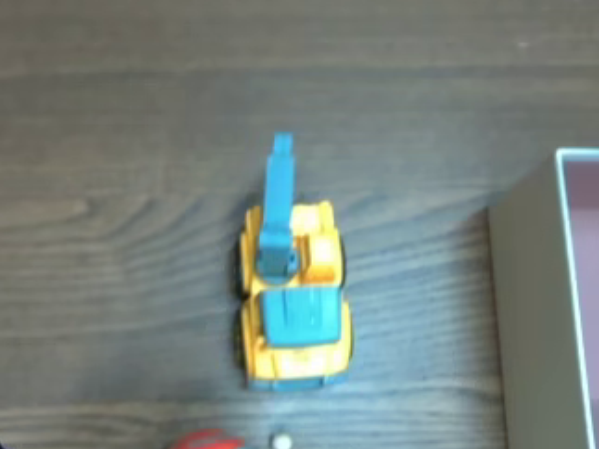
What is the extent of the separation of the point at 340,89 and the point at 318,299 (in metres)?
0.17

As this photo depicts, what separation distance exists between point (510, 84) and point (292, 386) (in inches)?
10.24

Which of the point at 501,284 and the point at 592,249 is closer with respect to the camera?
the point at 501,284

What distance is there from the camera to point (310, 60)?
1.356 feet

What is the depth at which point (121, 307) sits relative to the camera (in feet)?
1.16

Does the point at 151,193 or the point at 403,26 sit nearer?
the point at 151,193

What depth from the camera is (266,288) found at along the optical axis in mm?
315

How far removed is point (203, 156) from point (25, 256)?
12.2 cm

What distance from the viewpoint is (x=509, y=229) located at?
1.163ft

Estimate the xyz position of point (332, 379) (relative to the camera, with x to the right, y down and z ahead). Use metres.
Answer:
(0.018, 0.085, 0.326)

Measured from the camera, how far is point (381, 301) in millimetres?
368

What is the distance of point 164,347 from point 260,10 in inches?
9.29

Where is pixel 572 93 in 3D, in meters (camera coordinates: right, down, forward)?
(0.192, -0.092, 0.425)

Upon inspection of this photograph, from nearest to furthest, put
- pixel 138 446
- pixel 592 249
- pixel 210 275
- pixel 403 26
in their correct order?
pixel 138 446
pixel 210 275
pixel 592 249
pixel 403 26

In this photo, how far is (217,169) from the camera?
384mm

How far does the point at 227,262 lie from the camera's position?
367 mm

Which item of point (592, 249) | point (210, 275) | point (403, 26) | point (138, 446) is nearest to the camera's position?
point (138, 446)

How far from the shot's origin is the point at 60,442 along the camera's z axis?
12.91 inches

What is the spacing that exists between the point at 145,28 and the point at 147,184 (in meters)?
0.11

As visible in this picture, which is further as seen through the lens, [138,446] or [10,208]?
[10,208]

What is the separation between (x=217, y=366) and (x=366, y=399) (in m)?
0.09

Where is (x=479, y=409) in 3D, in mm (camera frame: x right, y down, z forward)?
(108, 111, 354)

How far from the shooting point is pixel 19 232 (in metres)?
0.36
